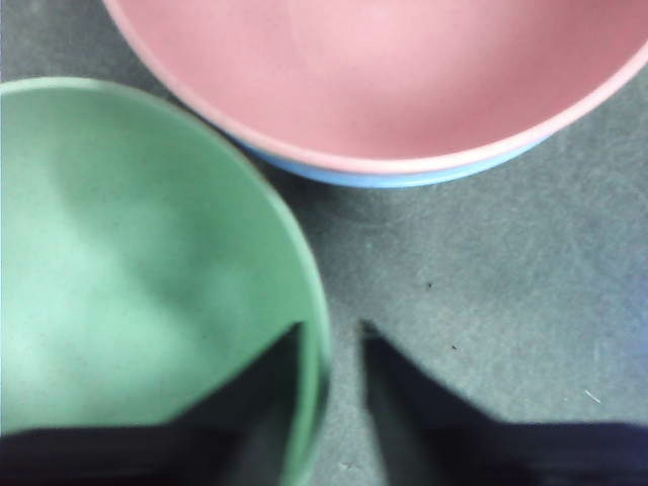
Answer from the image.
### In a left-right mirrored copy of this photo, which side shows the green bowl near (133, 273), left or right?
Right

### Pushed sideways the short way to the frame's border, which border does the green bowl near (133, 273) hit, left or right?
Left

